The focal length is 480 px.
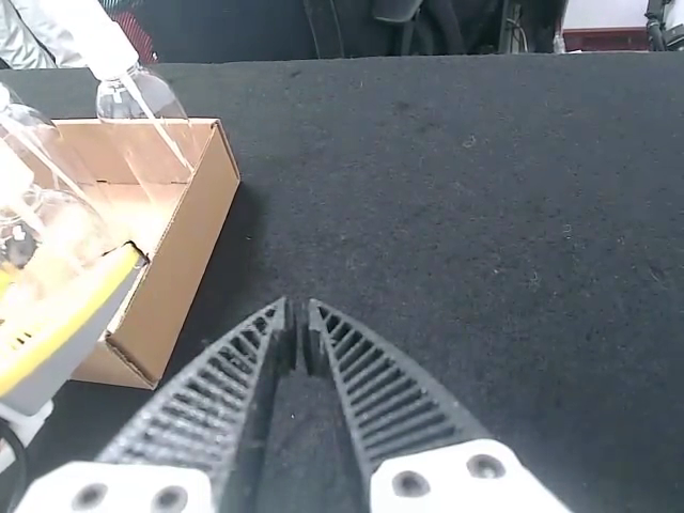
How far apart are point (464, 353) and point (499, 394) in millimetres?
24

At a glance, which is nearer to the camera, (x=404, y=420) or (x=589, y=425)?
(x=404, y=420)

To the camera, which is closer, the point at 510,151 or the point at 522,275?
the point at 522,275

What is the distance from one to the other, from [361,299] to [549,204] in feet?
0.398

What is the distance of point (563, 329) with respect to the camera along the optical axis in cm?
22.7

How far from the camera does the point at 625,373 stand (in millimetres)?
210

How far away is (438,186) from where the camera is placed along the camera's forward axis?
0.298 meters

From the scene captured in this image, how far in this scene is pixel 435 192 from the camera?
11.61 inches

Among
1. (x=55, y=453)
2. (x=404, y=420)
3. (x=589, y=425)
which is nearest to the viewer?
(x=404, y=420)

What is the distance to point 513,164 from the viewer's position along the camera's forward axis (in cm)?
30.0

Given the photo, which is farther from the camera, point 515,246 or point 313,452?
point 515,246

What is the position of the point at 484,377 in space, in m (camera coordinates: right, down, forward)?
(0.067, 0.057, 0.218)

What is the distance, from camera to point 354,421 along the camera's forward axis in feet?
0.295

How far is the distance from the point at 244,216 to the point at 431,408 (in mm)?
236

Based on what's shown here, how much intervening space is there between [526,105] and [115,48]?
0.257 meters

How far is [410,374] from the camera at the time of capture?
3.88 inches

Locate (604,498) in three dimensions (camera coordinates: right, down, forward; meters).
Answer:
(0.101, 0.093, 0.182)

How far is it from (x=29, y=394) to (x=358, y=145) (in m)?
0.242

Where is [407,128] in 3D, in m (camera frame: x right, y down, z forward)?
(0.050, -0.086, 0.338)

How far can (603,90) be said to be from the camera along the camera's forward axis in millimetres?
331

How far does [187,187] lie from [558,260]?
20.0 cm

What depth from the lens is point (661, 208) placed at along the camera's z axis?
0.262 meters

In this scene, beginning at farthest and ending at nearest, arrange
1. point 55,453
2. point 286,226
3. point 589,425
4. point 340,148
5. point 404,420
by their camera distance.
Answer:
point 340,148 > point 286,226 > point 55,453 > point 589,425 > point 404,420
